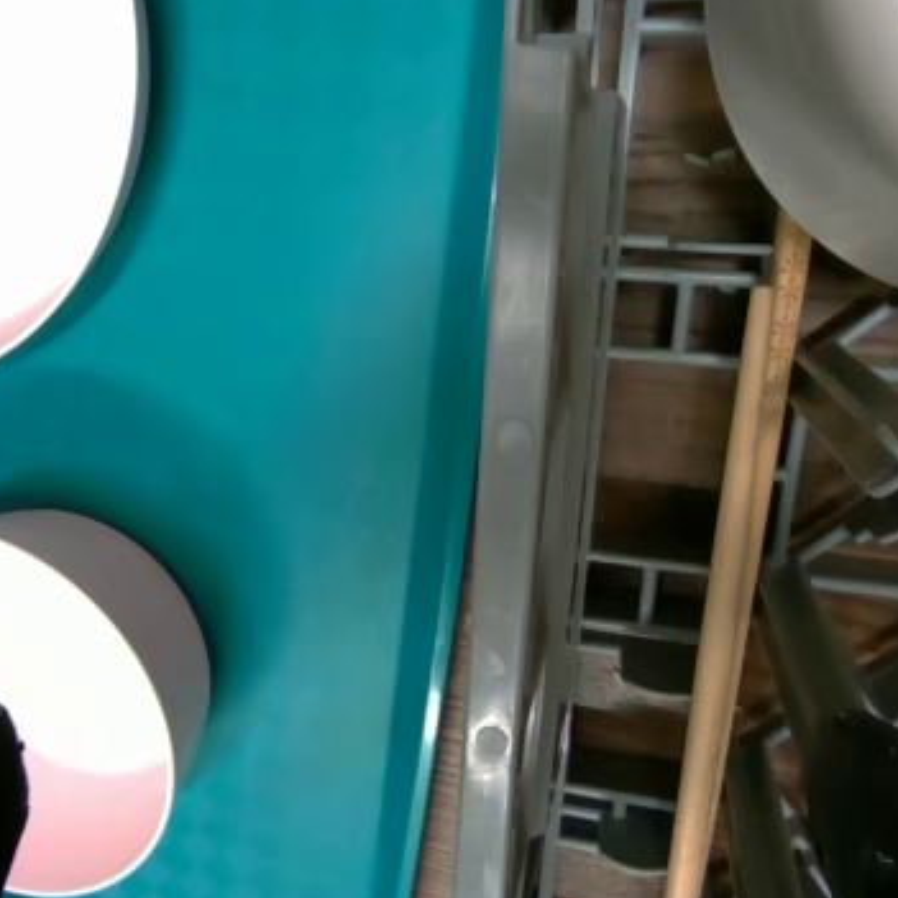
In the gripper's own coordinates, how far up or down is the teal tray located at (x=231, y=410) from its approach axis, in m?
Down: 0.020 metres

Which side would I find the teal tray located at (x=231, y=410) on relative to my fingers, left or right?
Left

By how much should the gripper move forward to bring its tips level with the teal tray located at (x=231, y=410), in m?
0.154 metres

